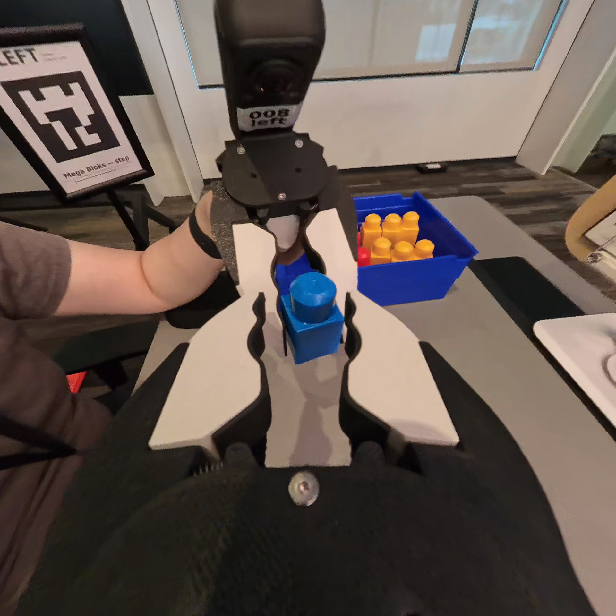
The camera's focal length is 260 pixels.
Query: Compute the depth of the framed sign at (63, 110) in camera coordinates. Measure in inches. Roughly is fine. Return JSON.
Result: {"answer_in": 23}
Query: Of the two, the blue bin at (430, 276) and the spot at (47, 334), which is closest to the camera? Return JSON.
Result: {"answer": "blue bin at (430, 276)"}
Query: quick check: the spot at (33, 85) or the spot at (592, 123) closer to cam? Return JSON.
Result: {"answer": "spot at (33, 85)"}
